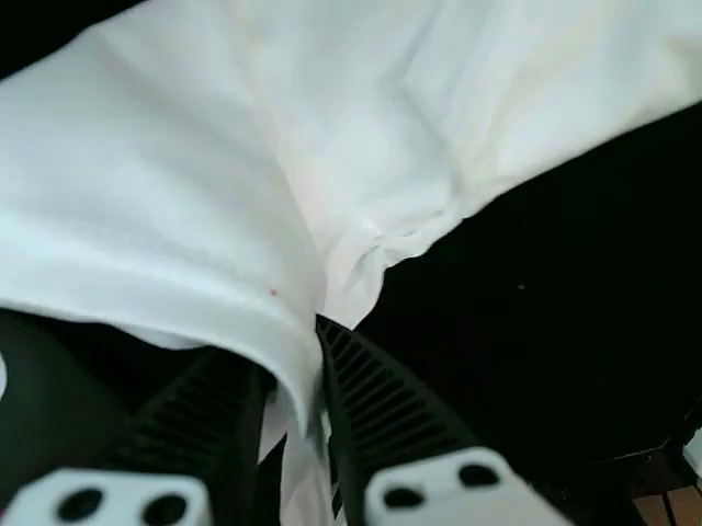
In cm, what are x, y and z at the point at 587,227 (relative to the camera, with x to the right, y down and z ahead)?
(10.6, -1.2, 21.4)

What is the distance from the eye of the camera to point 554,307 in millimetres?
229

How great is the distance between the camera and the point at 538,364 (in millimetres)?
242

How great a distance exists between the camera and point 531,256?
0.219m

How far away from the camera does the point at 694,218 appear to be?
21.1 cm

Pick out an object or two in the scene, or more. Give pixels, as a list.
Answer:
- white shirt (218, 164)

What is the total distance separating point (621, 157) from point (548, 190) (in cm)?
3.0

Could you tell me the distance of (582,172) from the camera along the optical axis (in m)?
0.203

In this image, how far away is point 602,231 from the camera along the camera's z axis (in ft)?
0.703

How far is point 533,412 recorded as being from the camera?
0.254 meters

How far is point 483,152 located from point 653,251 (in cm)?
9.5

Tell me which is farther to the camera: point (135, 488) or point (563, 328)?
point (563, 328)

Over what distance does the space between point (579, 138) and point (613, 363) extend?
11.7 centimetres

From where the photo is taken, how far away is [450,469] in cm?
7.6

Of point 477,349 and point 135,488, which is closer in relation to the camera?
point 135,488

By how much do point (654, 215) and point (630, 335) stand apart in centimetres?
5.9

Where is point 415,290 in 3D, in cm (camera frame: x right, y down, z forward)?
(3.5, 1.6, 22.6)
